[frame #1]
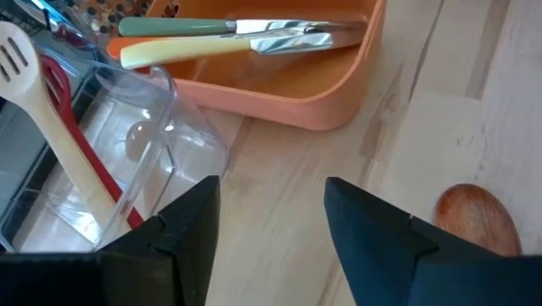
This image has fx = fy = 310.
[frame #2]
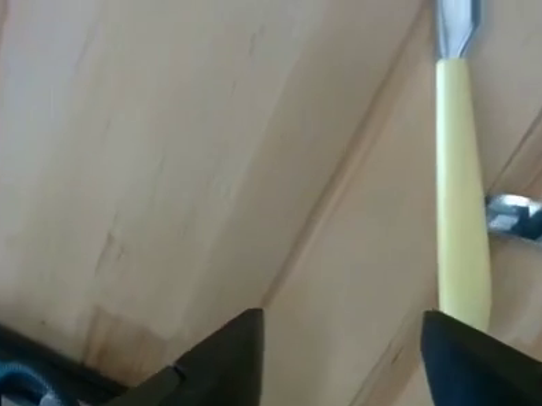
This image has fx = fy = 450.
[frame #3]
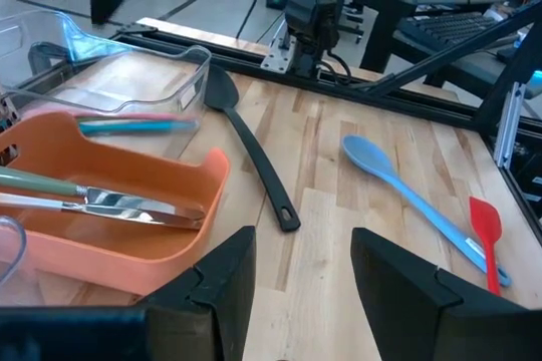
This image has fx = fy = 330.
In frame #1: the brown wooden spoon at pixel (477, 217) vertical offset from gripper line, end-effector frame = 0.056 metres down
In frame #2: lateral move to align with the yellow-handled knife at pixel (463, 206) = 0.051 metres right
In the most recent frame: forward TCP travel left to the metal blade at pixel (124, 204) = 0.177 metres
